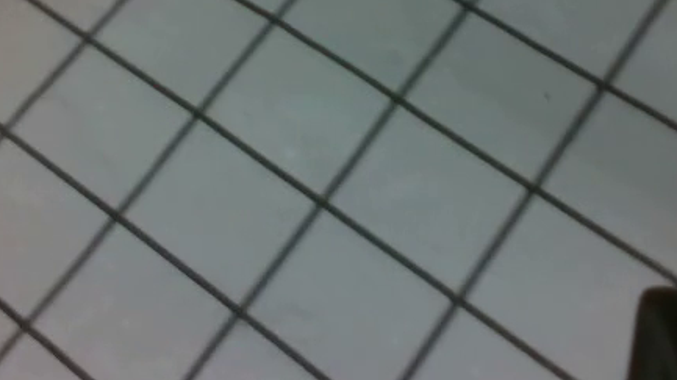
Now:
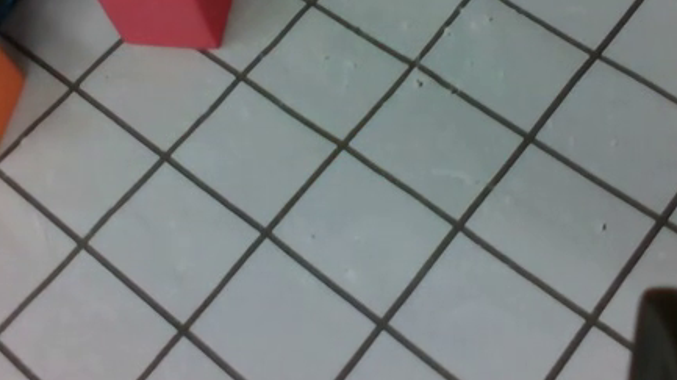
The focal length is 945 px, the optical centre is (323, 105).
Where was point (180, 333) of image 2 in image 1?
[114, 220]
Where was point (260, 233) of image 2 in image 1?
[192, 114]
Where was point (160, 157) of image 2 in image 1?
[82, 38]
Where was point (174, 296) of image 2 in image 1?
[104, 181]
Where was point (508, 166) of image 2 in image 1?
[448, 36]
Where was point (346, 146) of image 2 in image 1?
[279, 20]
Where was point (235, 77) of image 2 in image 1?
out of view
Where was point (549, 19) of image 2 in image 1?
out of view
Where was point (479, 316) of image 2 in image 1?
[419, 188]
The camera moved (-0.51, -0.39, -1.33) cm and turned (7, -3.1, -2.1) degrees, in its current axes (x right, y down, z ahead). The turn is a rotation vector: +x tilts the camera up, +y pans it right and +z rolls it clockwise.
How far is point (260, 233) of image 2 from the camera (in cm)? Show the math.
In image 1: (192, 114)
Lens distortion: small
With the camera's turn undone = (192, 114) rotated by (-7, 3.1, 2.1) degrees = (241, 226)
Parallax in x = 241 - 260 = -19 px
Pixels from centre = 241 - 323 = -82 px
Depth = (focal length * move right - pixels from centre * move ahead) / parallax = (945 * (-0.51) - (-82) * (-1.33)) / (-19) = (-481.95 - 109.06) / (-19) = -591.01 / (-19) = 31.1 cm
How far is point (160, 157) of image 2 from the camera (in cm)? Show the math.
In image 1: (82, 38)
Lens distortion: small
With the camera's turn undone = (82, 38) rotated by (-7, 3.1, 2.1) degrees = (137, 146)
Parallax in x = 137 - 160 = -23 px
Pixels from centre = 137 - 323 = -186 px
Depth = (focal length * move right - pixels from centre * move ahead) / parallax = (945 * (-0.51) - (-186) * (-1.33)) / (-23) = (-481.95 - 247.38) / (-23) = -729.33 / (-23) = 31.7 cm
